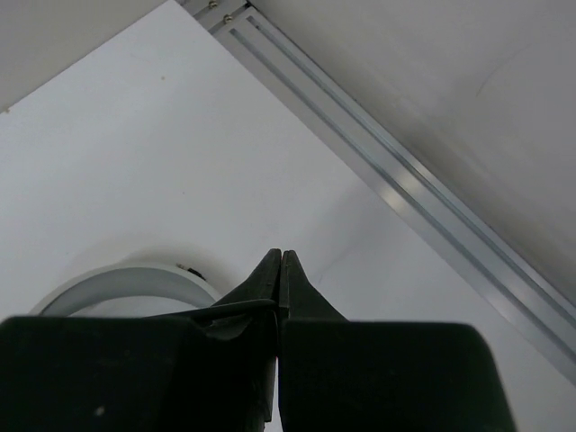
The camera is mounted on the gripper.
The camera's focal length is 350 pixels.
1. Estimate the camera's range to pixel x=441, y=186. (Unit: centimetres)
about 40.9 cm
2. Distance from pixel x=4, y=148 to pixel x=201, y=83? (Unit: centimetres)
about 22.3 cm
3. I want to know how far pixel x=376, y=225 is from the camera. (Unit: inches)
about 15.1 in
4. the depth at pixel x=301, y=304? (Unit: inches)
about 3.4 in
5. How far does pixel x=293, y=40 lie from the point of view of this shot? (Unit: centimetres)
about 46.4 cm
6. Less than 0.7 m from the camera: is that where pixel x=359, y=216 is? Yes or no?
yes
